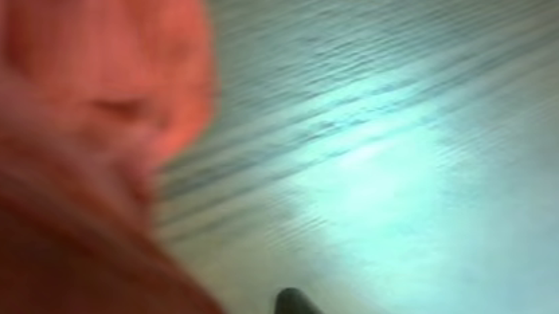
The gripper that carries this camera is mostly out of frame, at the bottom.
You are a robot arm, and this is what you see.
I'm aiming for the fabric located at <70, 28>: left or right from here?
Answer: Left!
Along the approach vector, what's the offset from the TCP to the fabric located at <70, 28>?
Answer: Approx. 45 mm.
